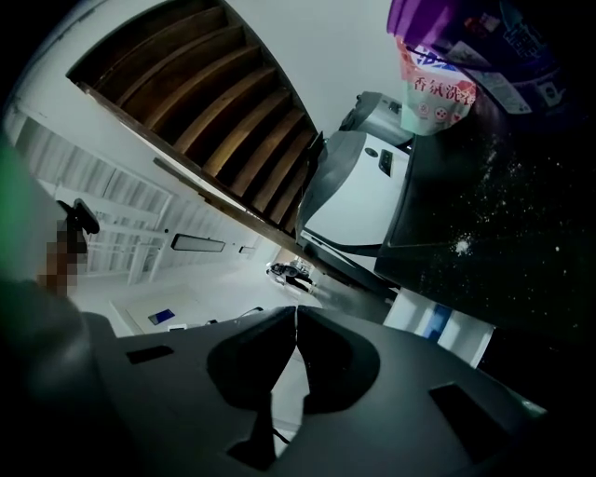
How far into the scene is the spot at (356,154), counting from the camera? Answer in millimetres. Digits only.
423
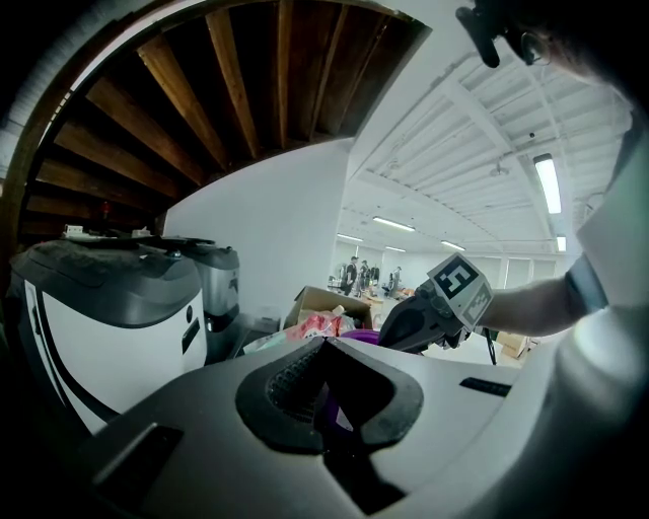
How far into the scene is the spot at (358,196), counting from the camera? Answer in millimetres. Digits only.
2964
